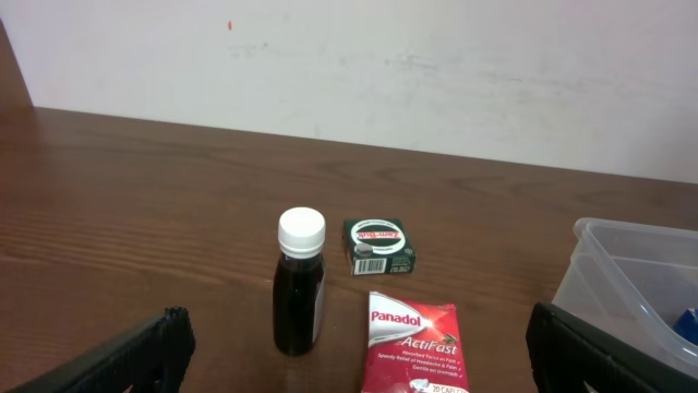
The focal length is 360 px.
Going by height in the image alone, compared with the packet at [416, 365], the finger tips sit higher.
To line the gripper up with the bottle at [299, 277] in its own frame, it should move 1 inch left and 3 inches down.
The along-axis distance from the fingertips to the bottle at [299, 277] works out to 4 inches.
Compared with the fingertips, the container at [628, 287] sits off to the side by 7 inches right.
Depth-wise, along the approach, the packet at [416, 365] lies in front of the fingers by 4 inches.
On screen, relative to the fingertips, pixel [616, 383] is lower.
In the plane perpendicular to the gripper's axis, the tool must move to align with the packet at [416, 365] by 2 inches right and 5 inches down.
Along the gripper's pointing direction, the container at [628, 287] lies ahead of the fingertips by 4 inches.
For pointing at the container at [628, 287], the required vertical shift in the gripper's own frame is down.
